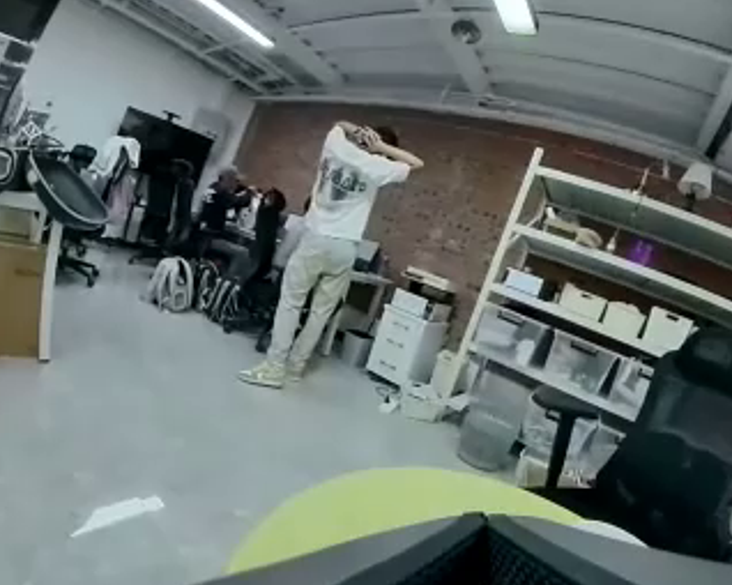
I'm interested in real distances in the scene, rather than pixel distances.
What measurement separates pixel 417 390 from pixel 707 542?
1.99 metres

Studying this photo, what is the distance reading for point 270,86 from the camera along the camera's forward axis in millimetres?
4834

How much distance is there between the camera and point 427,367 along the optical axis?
103.65 inches

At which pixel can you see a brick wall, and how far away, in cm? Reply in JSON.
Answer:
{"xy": [514, 160], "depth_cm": 278.9}

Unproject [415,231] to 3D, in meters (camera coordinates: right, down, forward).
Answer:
(0.439, -0.569, 3.230)

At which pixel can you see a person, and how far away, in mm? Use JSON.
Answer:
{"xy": [328, 242], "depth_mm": 2133}

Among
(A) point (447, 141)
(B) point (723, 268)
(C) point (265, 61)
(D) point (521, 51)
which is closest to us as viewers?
(B) point (723, 268)

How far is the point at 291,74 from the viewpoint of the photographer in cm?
439.1

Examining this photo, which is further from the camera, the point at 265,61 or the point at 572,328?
the point at 265,61

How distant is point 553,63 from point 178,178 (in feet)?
10.91

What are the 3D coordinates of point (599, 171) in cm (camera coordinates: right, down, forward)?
(178.7, -106.1, 234.1)

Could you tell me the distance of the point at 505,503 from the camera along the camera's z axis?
0.39 m

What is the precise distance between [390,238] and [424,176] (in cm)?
67.5

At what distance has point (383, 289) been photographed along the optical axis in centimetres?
320.5

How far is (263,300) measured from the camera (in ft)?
9.43

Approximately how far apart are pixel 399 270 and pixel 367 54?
2331mm

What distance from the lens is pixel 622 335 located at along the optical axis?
1.61 meters

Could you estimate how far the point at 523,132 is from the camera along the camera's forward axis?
2.78 metres

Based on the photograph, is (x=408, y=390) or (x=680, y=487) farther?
(x=408, y=390)
